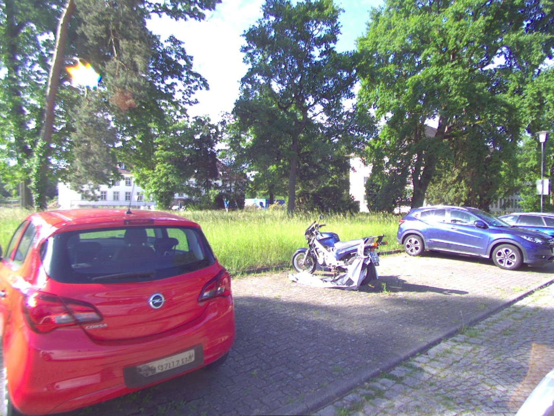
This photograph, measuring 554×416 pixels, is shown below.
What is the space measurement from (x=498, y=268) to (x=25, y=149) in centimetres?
2826

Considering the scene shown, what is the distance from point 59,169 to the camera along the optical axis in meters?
26.7

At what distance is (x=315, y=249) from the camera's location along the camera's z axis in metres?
7.29

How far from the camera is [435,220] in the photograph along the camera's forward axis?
1048 centimetres

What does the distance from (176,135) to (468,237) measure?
147 feet

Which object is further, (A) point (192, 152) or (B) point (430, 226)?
(A) point (192, 152)

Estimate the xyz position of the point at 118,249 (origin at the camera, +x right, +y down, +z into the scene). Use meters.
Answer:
(-2.14, 0.54, 4.70)

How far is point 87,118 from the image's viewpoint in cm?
1782

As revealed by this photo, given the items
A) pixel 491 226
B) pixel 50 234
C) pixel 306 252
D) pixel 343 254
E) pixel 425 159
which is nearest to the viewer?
pixel 50 234

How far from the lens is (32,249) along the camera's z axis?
3208 mm

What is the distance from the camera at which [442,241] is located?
10224 mm

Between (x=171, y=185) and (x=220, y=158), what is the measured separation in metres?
8.72

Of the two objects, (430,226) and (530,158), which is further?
(530,158)

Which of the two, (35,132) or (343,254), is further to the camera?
(35,132)

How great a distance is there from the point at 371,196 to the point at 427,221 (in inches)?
1667

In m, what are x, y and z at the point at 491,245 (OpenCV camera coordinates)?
(5.83, 0.99, 9.26)

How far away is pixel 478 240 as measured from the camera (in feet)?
31.1

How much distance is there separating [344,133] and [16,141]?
21.9 metres

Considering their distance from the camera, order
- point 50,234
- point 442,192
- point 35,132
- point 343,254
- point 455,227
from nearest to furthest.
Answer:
point 50,234 < point 343,254 < point 455,227 < point 35,132 < point 442,192

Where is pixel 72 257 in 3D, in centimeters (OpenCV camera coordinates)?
(-252, 58, 427)

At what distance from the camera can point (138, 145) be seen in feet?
91.2

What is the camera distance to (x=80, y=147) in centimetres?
1859

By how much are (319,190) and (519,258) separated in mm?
27180
